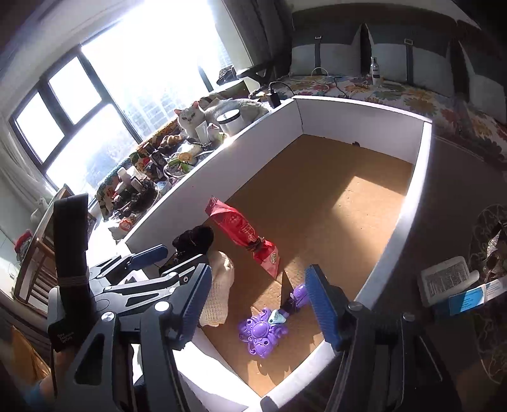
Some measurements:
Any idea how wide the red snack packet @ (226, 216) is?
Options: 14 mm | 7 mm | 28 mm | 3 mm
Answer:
28 mm
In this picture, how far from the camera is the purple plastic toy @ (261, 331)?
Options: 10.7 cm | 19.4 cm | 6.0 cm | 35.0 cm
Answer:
19.4 cm
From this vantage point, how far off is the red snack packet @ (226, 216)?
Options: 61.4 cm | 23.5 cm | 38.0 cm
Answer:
23.5 cm
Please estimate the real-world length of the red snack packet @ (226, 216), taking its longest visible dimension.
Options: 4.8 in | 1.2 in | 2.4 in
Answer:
4.8 in
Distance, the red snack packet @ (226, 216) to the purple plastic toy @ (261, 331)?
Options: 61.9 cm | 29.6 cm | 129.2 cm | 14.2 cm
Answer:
14.2 cm
